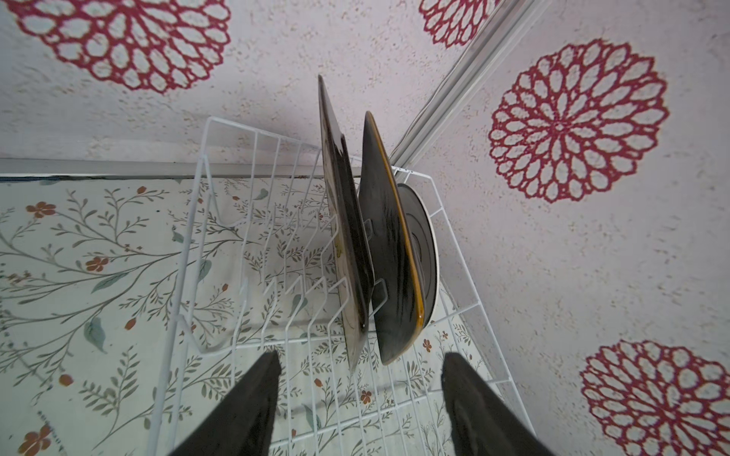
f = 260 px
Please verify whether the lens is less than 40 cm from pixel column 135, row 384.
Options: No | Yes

Yes

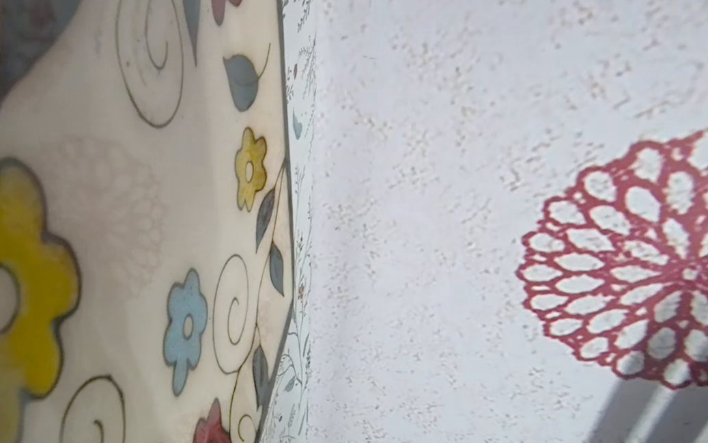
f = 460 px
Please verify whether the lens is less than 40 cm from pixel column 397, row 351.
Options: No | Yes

No

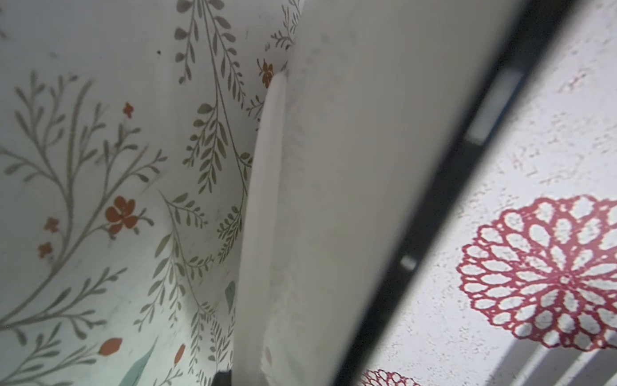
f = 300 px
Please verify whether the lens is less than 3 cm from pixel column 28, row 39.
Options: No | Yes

No

